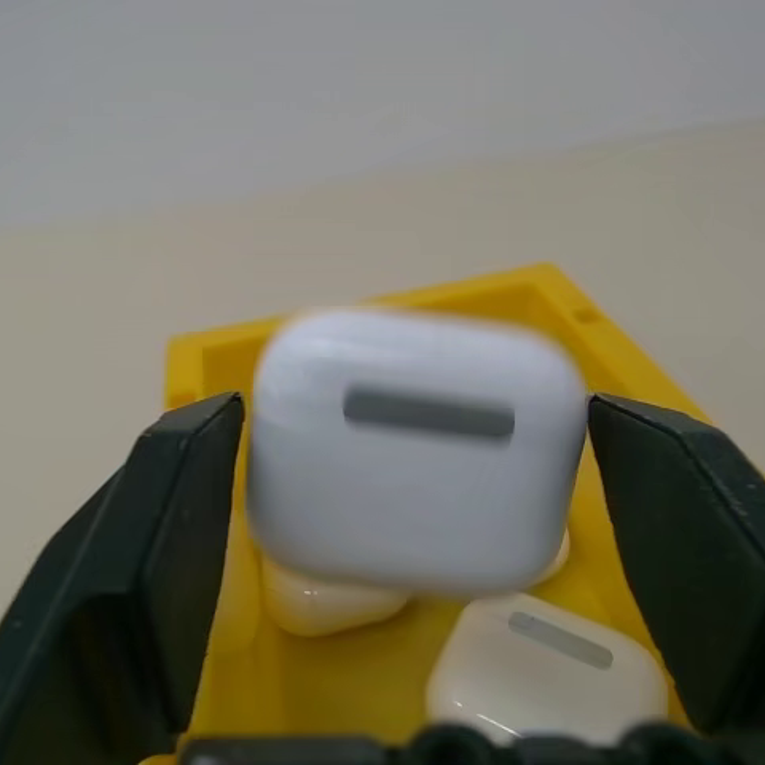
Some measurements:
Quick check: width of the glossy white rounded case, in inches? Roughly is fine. 2 in
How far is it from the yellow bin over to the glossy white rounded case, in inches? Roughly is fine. 4 in
